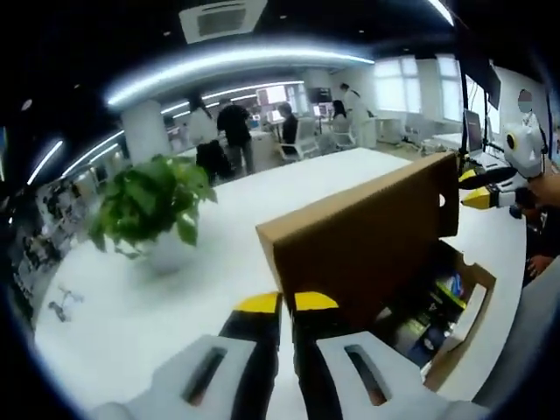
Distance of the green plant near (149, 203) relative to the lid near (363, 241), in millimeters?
Roughly 338 millimeters in a straight line.
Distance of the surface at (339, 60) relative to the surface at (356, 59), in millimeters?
Roughly 613 millimeters in a straight line.
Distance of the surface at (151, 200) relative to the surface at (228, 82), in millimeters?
Roughly 5678 millimeters in a straight line.
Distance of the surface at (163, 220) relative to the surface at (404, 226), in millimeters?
Roughly 415 millimeters in a straight line.
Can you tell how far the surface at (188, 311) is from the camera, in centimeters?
30.5 centimeters.
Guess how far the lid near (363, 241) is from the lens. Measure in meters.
Maybe 0.147 meters.
